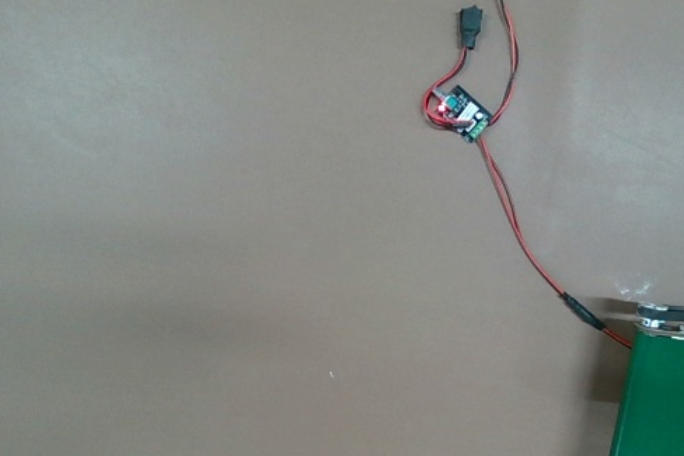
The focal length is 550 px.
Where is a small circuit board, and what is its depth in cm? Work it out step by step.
Position in the image: (457, 105)
Edges: (444, 96), (482, 131)
Span in pixels = √((482 − 444)² + (131 − 96)²) = 52 px
Physical span ≈ 5.2 cm
Distance from the camera = focal length × physical span ÷ span in pixels = 550 × 5.2 ÷ 52 = 55.0 cm
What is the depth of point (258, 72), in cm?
54.1
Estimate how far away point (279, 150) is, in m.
0.555
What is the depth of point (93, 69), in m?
0.537
